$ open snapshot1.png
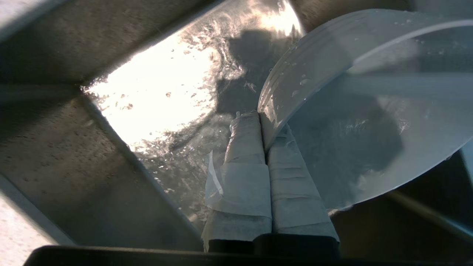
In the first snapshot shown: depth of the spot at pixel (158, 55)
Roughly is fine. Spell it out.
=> Fifteen inches.
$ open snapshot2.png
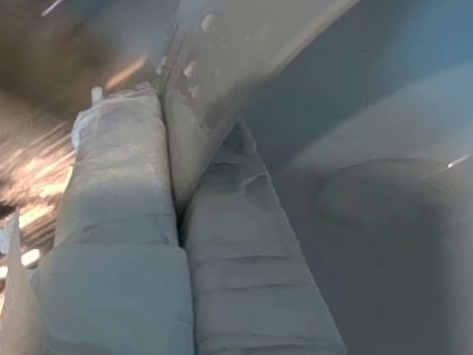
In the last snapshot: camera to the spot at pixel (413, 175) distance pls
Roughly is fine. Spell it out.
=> Seven inches.
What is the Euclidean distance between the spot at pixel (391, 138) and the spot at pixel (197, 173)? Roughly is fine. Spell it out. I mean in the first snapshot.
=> Thirteen inches.
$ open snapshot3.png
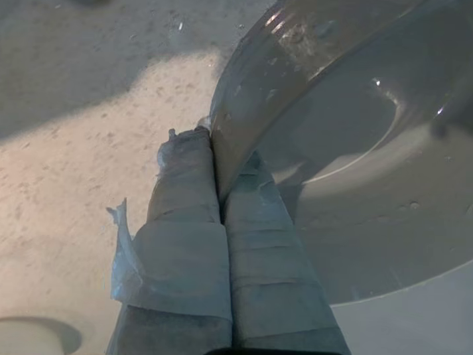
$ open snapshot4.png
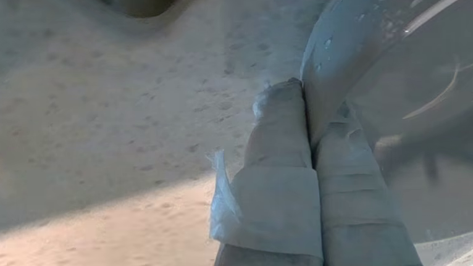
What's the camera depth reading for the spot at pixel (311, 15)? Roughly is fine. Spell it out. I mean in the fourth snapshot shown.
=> Five inches.
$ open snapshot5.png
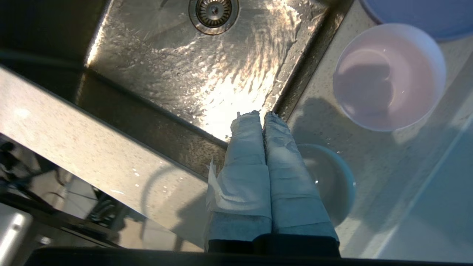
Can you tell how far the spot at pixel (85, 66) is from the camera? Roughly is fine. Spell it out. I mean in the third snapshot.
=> Nine inches.
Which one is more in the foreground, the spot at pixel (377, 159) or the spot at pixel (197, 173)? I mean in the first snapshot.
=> The spot at pixel (377, 159).
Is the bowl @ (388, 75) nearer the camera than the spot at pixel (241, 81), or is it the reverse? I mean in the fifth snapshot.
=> The bowl @ (388, 75).
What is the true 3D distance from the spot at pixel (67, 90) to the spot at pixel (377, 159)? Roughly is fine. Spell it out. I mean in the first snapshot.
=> Fifteen inches.
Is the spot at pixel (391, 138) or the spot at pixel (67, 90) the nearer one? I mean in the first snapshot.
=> The spot at pixel (391, 138).
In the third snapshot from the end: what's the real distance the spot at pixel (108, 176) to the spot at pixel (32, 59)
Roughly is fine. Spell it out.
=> Four inches.
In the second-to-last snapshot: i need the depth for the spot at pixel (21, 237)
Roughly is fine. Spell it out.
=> Seven inches.
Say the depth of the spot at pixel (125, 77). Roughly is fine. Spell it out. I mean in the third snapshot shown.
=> Nine inches.
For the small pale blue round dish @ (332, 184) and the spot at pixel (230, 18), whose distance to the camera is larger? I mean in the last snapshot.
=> The spot at pixel (230, 18).
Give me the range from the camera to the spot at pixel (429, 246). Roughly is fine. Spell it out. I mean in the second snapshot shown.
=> Seven inches.
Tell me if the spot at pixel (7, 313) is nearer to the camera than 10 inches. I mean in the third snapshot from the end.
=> No.
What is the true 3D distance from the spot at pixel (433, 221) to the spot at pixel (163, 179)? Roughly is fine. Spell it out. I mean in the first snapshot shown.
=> Eighteen inches.
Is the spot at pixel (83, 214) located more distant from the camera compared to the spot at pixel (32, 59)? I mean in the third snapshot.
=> Yes.
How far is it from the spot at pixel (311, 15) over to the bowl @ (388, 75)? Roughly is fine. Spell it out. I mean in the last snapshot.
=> Twelve inches.
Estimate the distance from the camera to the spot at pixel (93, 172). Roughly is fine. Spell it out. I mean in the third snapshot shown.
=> Eleven inches.
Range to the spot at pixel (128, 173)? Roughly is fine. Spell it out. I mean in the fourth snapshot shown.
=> Six inches.
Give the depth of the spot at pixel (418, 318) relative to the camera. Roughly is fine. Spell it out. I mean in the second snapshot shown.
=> Seven inches.
